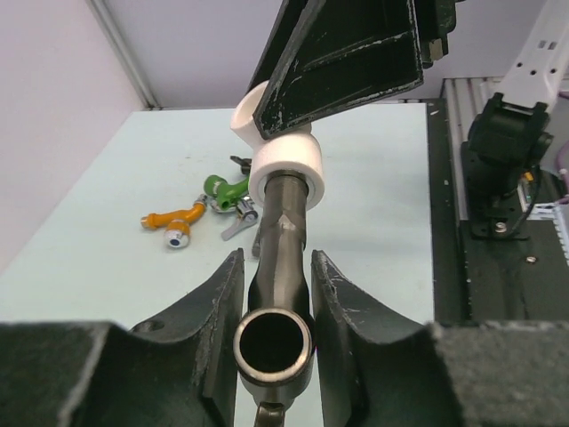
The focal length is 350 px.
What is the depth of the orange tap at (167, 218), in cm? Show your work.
Actual size ≈ 10.8 cm
Endpoints: (145, 227), (205, 205)
Size in pixels = √((205 - 145)² + (227 - 205)²) = 64 px
Depth = focal length × actual size / size in pixels = 350 × 10.8 / 64 = 59.1 cm
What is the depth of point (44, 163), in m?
0.652
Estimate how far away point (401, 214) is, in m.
0.528
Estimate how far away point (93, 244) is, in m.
0.600
